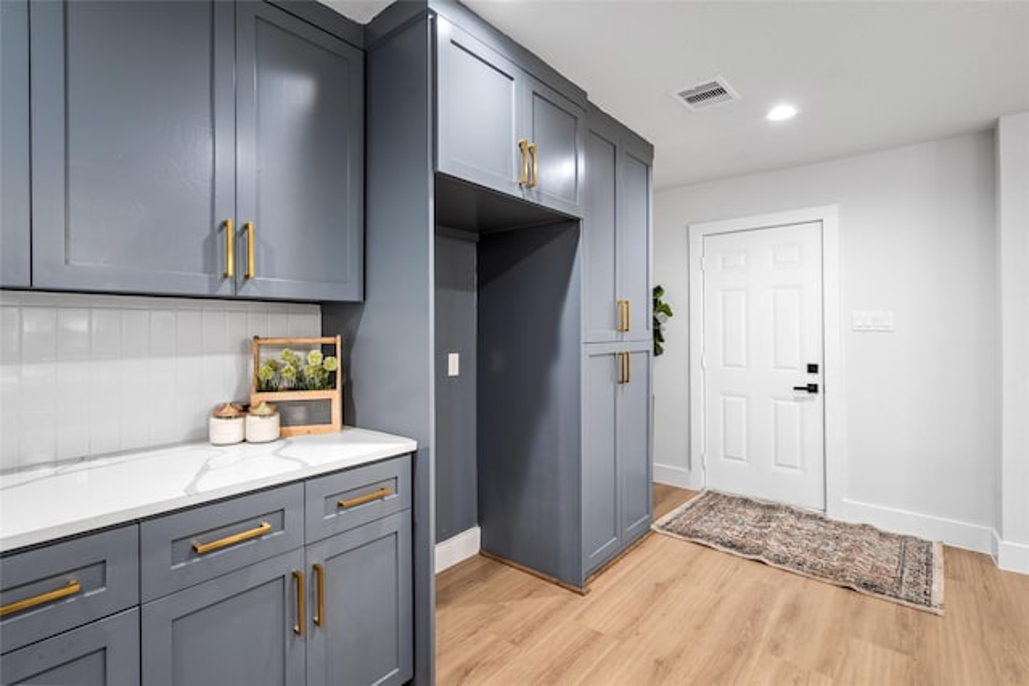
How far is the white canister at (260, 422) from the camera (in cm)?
176.9
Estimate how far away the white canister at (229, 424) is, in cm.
175.2
